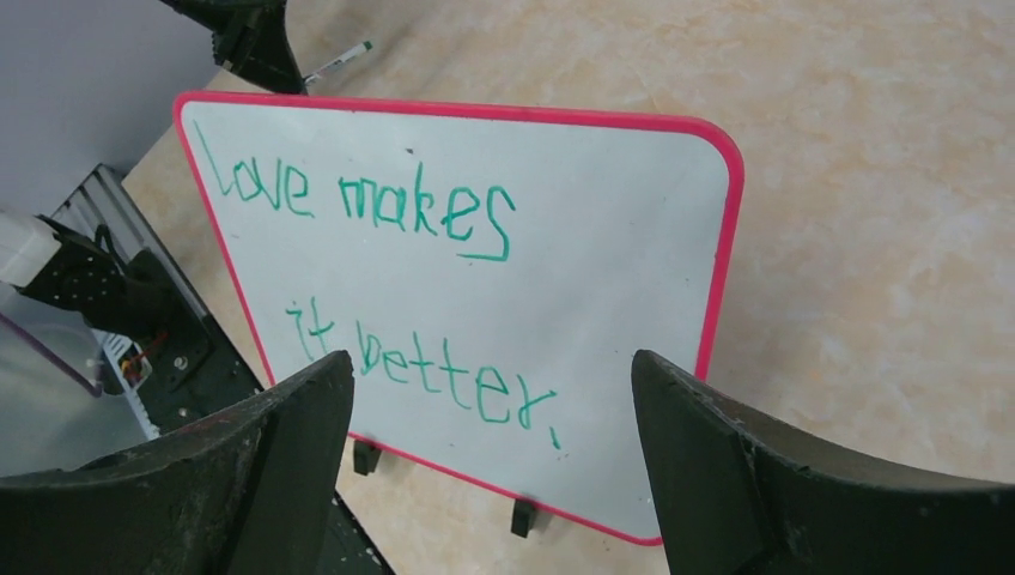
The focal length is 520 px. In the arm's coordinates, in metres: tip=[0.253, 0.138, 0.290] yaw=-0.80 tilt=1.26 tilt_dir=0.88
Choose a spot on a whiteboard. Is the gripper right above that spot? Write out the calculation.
Whiteboard: at (484, 244)
Going straight down, the gripper lands at: (593, 430)
Error right in the picture ≈ -0.040 m
Error up in the picture ≈ 0.089 m
Picture right, in the arm's axes = (cos(yaw), sin(yaw)) = (cos(-0.80), sin(-0.80)) = (0.697, -0.717)
Picture up, in the arm's axes = (-sin(yaw), cos(yaw)) = (0.717, 0.697)
Move = error right · picture right + error up · picture up = -0.040 · (0.697, -0.717) + 0.089 · (0.717, 0.697) = (0.036, 0.091) m
Goal = tip + move = (0.253, 0.138) + (0.036, 0.091) = (0.289, 0.229) m
Distance to move = √(0.036² + 0.091²) = 0.098 m
Lined up (within 0.02 m)? 0.098 ≥ 0.02, so no
